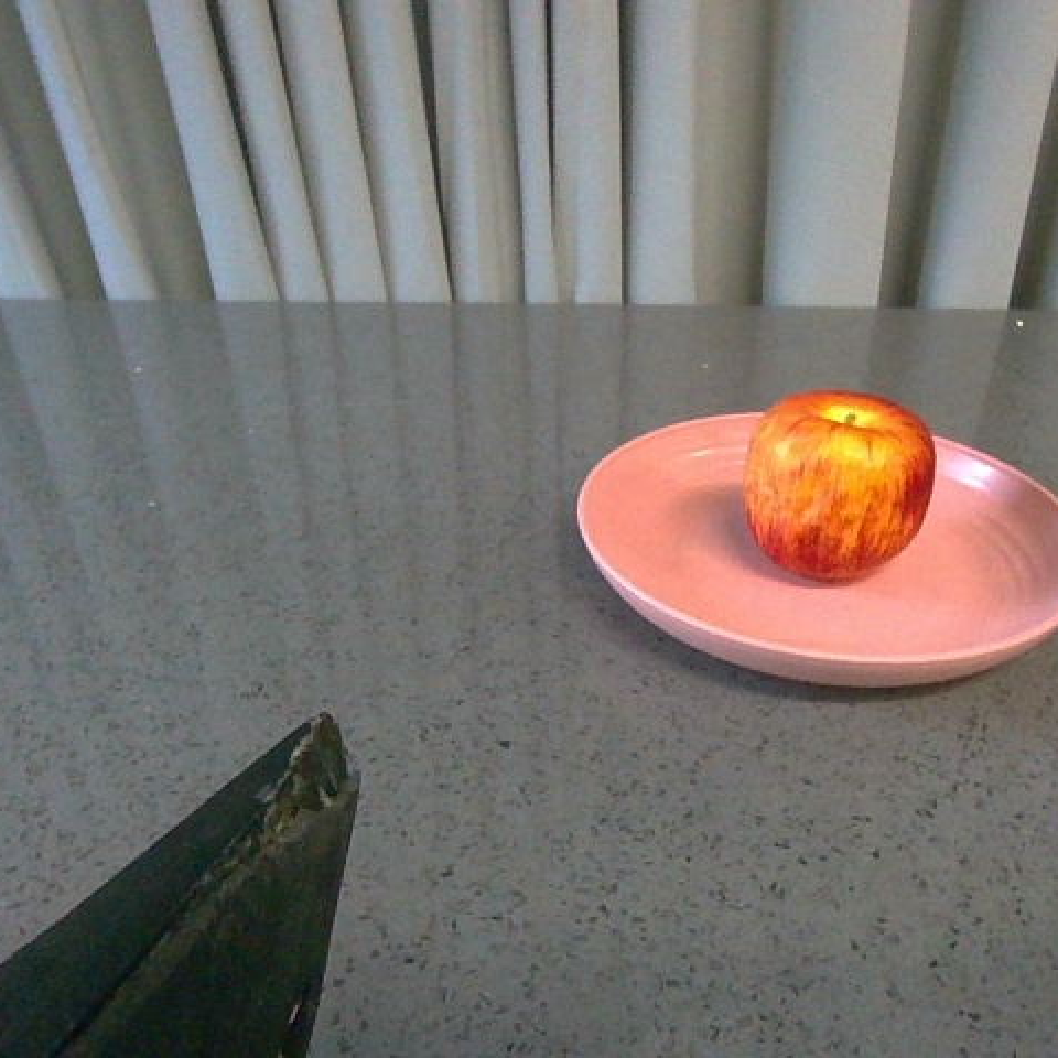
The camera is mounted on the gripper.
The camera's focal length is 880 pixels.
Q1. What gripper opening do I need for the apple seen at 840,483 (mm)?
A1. 65 mm

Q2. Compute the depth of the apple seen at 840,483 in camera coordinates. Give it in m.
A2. 0.301 m

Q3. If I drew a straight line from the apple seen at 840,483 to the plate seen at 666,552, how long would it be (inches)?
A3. 3.2 in

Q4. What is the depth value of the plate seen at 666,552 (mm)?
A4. 355 mm

